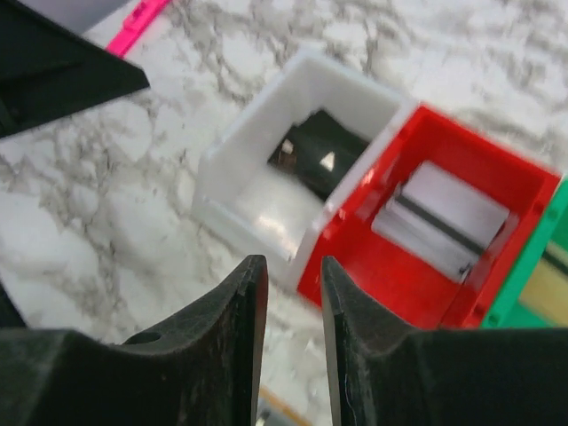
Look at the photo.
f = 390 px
* **depth reading for the red bin seen at (372, 275):** 33.7 cm
* **farther from viewpoint the spot at (155, 244) vs the spot at (446, 131):** The spot at (155, 244)
* **camera-nearest of the spot at (393, 106) and the spot at (188, 82):** The spot at (393, 106)
* **estimated depth of the spot at (333, 74):** 33.9 cm
* **distance from camera to the spot at (201, 199):** 34.0 cm
